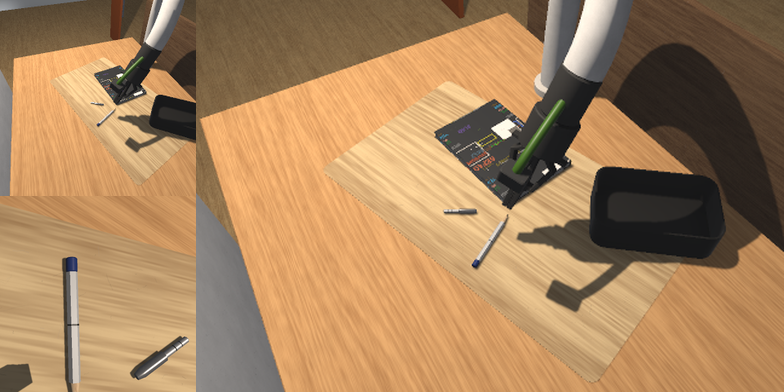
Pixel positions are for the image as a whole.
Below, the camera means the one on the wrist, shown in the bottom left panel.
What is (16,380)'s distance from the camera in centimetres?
18.7

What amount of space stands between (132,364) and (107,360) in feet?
0.080

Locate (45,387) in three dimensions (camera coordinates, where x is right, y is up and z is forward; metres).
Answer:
(-0.044, -0.078, 0.194)

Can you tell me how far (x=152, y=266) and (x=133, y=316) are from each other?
2.12 inches

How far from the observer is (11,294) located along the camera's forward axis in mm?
193

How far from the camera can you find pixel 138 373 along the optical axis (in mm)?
212

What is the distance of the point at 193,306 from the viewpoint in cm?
24.7

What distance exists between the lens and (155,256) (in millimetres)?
240

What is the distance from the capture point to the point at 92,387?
0.676ft

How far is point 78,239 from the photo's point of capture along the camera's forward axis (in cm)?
21.6

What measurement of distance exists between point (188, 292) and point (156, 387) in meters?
0.099

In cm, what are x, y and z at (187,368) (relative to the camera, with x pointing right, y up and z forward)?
(8.7, -7.3, 23.7)

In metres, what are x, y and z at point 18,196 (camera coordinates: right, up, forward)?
(-0.070, 0.086, 0.204)

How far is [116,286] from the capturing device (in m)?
0.223

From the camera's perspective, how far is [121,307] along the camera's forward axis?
22.2cm
